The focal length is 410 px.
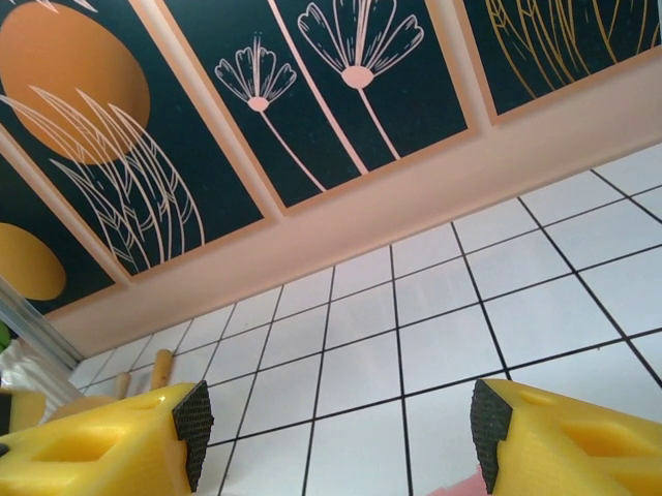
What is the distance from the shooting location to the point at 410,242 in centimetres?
63.2

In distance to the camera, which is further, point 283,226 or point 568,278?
point 283,226

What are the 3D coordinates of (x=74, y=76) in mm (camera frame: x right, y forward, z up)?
(-382, 603, 262)

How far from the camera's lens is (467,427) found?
1.128 ft

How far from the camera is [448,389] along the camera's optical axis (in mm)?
384

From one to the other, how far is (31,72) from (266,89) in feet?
1.17

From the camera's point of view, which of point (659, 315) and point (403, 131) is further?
point (403, 131)

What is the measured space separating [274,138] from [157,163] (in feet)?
0.66

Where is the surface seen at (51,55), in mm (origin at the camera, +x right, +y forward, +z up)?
(-409, 591, 288)

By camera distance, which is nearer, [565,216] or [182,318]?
[565,216]

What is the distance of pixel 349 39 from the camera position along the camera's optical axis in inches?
21.55

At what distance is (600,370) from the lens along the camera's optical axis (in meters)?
0.33

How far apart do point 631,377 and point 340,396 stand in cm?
26.2

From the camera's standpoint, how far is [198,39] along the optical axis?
56.4 cm

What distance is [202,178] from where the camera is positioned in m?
0.67

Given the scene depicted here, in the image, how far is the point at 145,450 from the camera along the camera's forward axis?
0.07 metres

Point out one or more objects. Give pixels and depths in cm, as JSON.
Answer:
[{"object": "patterned wall", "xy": [310, 104], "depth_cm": 59.5}]

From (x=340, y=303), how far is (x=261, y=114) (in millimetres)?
304
